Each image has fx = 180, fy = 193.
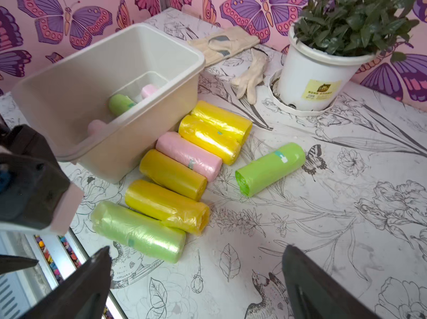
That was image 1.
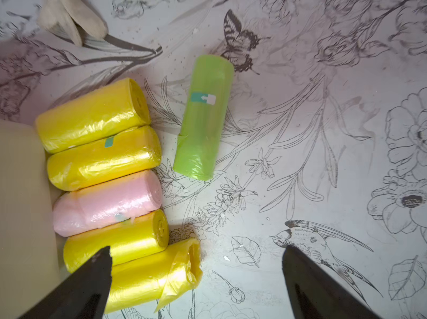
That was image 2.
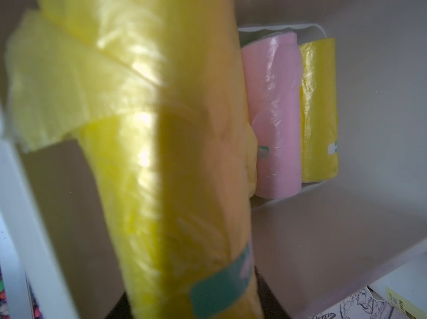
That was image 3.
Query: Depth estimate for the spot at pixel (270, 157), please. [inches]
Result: 6.6
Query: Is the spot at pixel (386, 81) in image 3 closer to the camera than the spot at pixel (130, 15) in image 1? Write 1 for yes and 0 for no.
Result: 1
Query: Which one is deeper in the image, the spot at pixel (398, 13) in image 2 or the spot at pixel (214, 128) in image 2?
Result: spot at pixel (398, 13) in image 2
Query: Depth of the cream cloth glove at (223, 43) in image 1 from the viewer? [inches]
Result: 22.9
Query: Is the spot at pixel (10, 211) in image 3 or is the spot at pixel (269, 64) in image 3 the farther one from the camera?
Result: spot at pixel (269, 64) in image 3
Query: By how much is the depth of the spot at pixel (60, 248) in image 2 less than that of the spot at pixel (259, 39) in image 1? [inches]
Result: 15.2
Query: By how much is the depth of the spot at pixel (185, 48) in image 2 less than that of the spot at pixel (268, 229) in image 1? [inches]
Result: 3.3
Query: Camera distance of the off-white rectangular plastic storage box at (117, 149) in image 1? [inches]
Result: 11.1
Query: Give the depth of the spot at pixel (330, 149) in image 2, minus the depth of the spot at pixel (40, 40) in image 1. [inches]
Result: -10.9
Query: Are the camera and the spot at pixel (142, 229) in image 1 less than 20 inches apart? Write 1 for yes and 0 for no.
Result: 1
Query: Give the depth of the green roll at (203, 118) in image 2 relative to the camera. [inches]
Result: 7.9
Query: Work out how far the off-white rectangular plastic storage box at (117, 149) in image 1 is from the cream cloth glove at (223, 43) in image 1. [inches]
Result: 19.1
